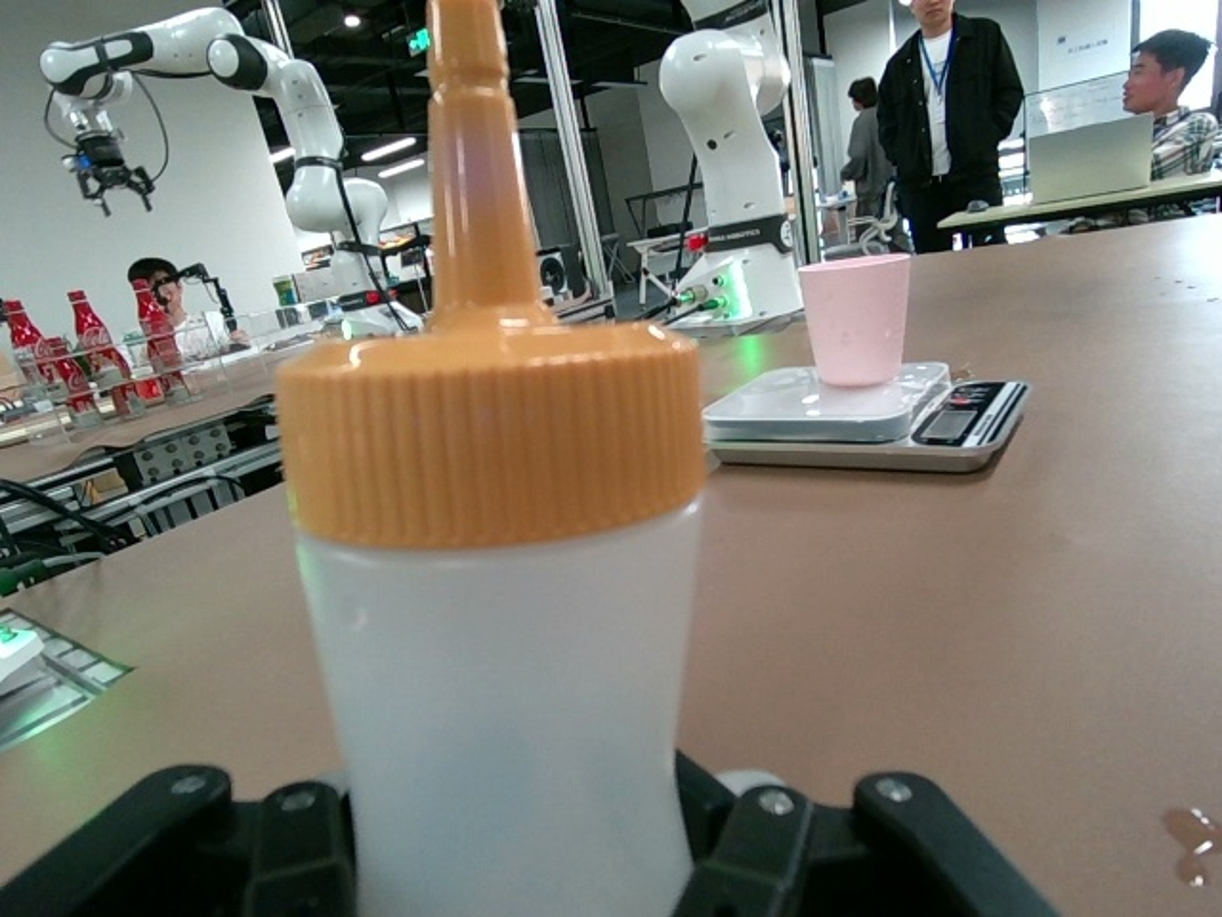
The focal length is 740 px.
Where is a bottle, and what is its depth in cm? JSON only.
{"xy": [497, 574], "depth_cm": 8.6}
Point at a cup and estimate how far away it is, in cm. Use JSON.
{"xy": [854, 316], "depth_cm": 49.5}
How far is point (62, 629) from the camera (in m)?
0.474
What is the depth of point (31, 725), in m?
0.363
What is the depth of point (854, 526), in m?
0.397
